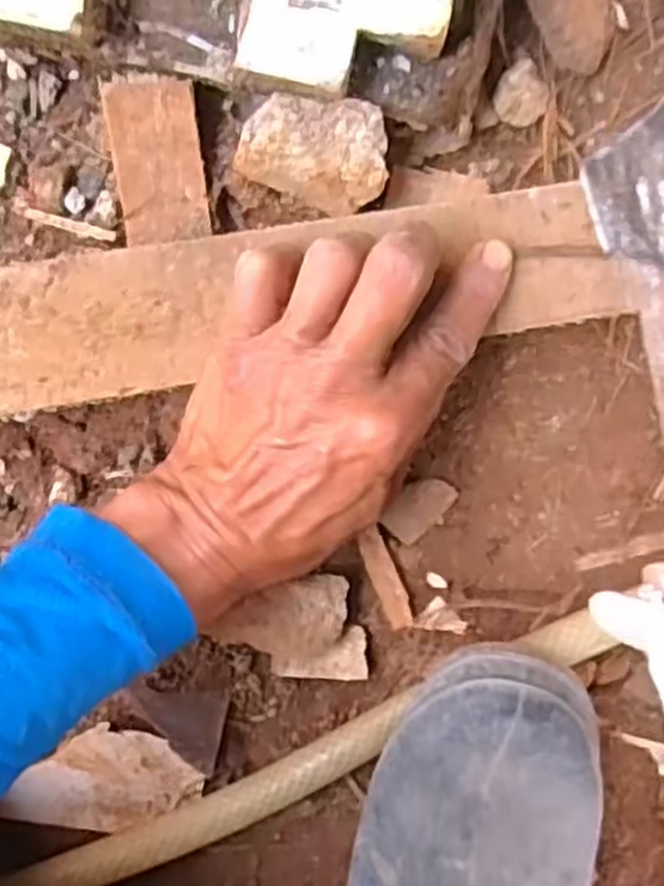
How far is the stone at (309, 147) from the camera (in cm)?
33.5
